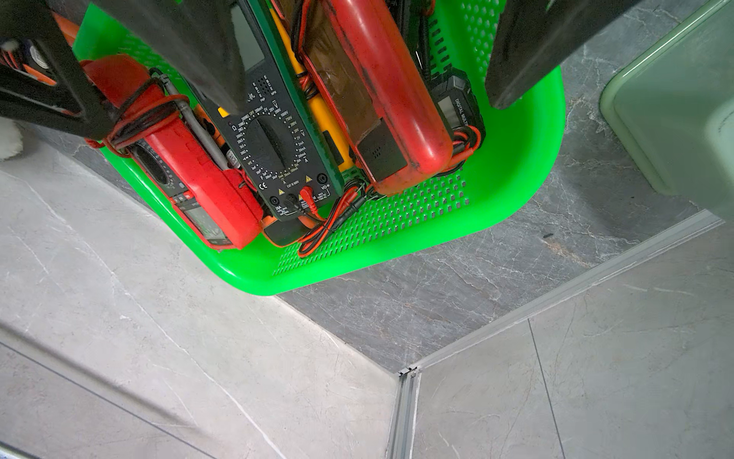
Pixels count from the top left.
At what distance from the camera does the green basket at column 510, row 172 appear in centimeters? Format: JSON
{"value_cm": 18.1}
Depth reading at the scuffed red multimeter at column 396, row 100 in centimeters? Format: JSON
{"value_cm": 15.5}
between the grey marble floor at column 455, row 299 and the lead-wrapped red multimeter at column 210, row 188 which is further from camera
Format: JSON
{"value": "grey marble floor"}
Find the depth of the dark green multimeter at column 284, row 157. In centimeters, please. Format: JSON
{"value_cm": 23.0}
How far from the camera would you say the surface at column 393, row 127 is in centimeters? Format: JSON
{"value_cm": 16.2}
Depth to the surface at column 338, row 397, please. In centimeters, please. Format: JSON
{"value_cm": 48.6}
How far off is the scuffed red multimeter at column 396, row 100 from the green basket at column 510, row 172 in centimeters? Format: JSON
{"value_cm": 9.4}
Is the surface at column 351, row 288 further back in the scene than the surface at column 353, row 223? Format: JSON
{"value": true}
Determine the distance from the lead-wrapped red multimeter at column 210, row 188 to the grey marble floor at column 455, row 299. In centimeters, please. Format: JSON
{"value_cm": 33.7}
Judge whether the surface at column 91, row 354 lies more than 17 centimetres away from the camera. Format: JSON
{"value": true}
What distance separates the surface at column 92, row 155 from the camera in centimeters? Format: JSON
{"value_cm": 41.2}
